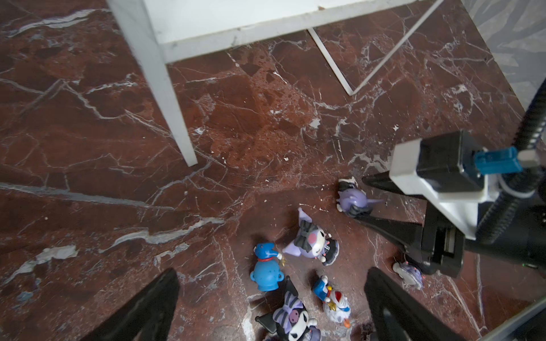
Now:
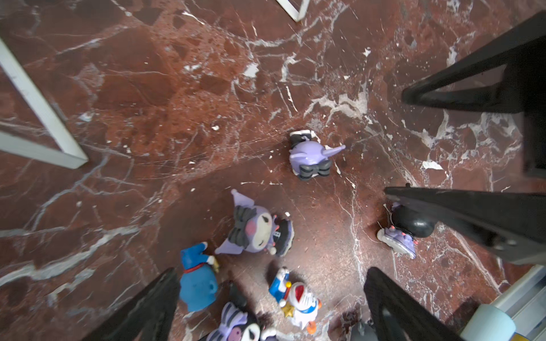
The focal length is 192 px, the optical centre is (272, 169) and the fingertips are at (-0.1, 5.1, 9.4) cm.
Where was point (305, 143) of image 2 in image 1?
[354, 190]
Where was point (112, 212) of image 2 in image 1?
[207, 204]
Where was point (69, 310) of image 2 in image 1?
[168, 271]
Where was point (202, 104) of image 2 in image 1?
[278, 139]
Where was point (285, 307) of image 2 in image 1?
[330, 302]
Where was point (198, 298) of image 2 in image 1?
[269, 282]
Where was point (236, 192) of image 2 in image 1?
[301, 209]
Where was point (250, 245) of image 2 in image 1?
[311, 251]
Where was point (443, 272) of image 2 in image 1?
[438, 308]
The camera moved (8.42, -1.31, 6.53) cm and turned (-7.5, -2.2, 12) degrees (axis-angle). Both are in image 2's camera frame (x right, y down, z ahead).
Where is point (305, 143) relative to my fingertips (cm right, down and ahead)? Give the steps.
In image 1: (354, 190)
Lens distortion: small
Corrected for the turn = (354, 190) rotated by (7.5, 2.2, -12) degrees = (363, 147)
Shift in x = 363 - 305 = 58 px
Pixels from centre = 363 - 272 = 91 px
Depth = (focal length * move right - pixels from centre * move ahead) / shift = (192 * 8.42 - 91 * 6.53) / 58 = (1616.64 - 594.23) / 58 = 1022.41 / 58 = 17.6 cm
Right of the camera ~ 3.1 cm
Down from the camera ~ -2.2 cm
Offset = (right, down, depth) - fingertips = (3.1, -2.2, 17.6) - (-0.1, 5.1, 9.4) = (3.2, -7.3, 8.2) cm
Between the fingers? no
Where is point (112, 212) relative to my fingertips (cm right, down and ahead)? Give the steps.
In image 1: (207, 204)
Lens distortion: small
Corrected for the turn = (207, 204) rotated by (7.5, 2.2, -12) degrees = (222, 190)
Shift in x = 222 - 112 = 110 px
Pixels from centre = 222 - 272 = -50 px
Depth = (focal length * move right - pixels from centre * move ahead) / shift = (192 * 8.42 - (-50) * 6.53) / 110 = (1616.64 - (-326.5)) / 110 = 1943.14 / 110 = 17.7 cm
Right of the camera ~ -14.8 cm
Down from the camera ~ 3.7 cm
Offset = (right, down, depth) - fingertips = (-14.8, 3.7, 17.7) - (-0.1, 5.1, 9.4) = (-14.7, -1.4, 8.3) cm
Between the fingers? no
